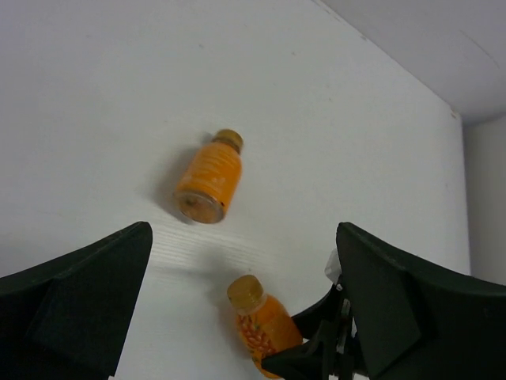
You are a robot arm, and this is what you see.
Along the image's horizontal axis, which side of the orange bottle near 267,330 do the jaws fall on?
Left.
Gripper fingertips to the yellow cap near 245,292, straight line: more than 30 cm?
No.
